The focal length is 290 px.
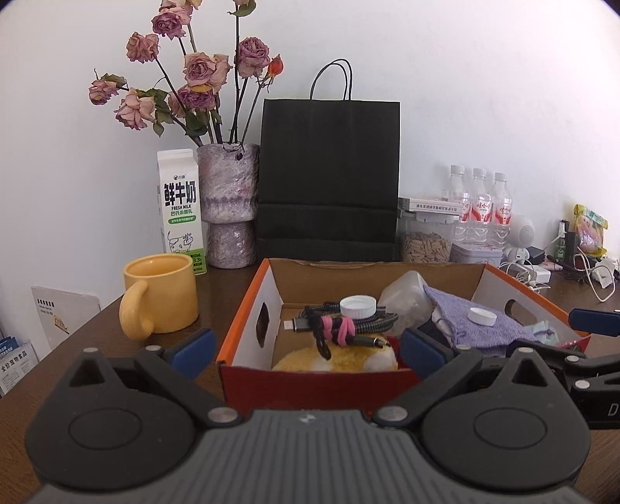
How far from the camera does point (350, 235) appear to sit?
1.713ft

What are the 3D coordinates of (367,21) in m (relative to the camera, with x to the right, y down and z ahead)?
(0.139, -0.553, 0.495)

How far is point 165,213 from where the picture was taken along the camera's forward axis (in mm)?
453

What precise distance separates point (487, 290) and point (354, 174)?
0.296m

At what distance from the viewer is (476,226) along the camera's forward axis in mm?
567

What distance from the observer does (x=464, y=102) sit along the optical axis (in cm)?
53.7

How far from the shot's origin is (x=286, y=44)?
52.1 cm

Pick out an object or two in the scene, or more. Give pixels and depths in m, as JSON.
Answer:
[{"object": "brown bench", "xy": [97, 330], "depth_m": 0.301}]

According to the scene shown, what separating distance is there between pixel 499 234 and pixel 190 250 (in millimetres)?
667

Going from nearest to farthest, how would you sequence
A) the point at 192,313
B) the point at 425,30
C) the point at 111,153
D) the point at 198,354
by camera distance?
the point at 198,354 < the point at 192,313 < the point at 425,30 < the point at 111,153

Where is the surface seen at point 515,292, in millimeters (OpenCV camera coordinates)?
(267, 42, 301)

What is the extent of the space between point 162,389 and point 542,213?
0.876 metres

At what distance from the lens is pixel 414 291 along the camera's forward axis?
303 mm

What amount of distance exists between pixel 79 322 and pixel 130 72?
801mm

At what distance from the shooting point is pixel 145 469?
0.121 feet

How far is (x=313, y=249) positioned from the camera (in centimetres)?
53.2

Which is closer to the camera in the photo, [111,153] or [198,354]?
[198,354]

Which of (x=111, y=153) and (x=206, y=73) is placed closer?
(x=206, y=73)
